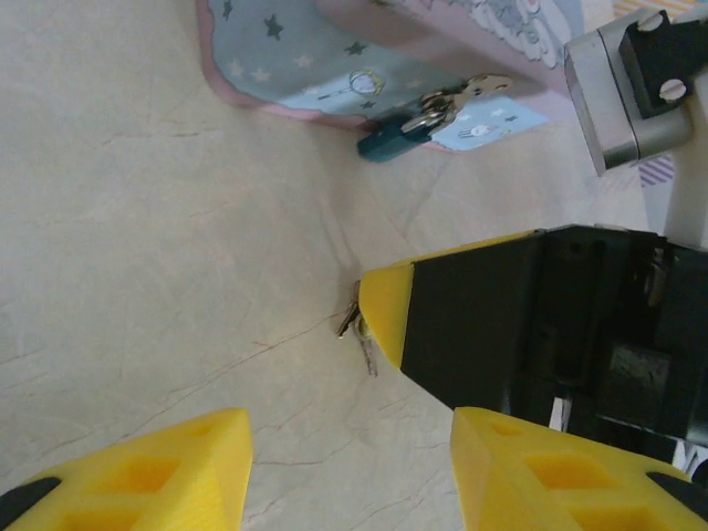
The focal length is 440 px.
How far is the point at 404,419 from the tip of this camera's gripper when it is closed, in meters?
0.119

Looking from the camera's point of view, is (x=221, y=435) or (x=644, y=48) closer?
(x=221, y=435)

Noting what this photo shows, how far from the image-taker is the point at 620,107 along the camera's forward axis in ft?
0.392

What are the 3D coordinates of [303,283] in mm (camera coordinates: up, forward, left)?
(-7, 174, 18)

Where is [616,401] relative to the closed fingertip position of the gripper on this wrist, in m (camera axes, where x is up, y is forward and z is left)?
(0.003, 0.010, -0.064)

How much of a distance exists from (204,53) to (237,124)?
2.6 cm

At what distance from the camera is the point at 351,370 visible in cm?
18.5

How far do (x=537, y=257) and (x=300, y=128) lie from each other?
111 millimetres

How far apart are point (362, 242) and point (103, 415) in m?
0.120

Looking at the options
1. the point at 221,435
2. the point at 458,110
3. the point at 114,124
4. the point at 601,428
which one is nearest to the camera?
the point at 221,435

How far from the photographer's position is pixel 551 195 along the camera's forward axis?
352mm

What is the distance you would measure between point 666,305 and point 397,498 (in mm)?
144

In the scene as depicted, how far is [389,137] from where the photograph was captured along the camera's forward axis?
18.9 cm

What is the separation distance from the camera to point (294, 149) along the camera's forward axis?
17.9cm

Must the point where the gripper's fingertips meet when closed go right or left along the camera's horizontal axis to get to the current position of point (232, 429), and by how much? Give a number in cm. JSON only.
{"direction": "left", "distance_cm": 2.2}

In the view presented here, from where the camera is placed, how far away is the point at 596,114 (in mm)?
122

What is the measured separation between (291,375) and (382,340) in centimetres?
4.2

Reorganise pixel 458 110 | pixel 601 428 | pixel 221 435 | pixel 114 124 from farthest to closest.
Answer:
pixel 458 110, pixel 114 124, pixel 601 428, pixel 221 435

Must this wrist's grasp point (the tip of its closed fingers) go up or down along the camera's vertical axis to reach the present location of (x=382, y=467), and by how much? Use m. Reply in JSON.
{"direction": "down", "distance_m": 0.053}

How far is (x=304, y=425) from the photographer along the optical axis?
166mm

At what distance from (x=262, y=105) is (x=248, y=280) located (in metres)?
0.068

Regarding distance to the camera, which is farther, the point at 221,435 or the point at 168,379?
the point at 168,379

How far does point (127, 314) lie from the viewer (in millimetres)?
129

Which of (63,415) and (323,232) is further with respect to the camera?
(323,232)

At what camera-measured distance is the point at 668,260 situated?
105 mm

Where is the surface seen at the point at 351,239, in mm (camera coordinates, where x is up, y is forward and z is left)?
(12, 194, -2)

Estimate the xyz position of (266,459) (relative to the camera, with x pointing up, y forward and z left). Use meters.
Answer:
(-0.068, 0.153, 0.029)
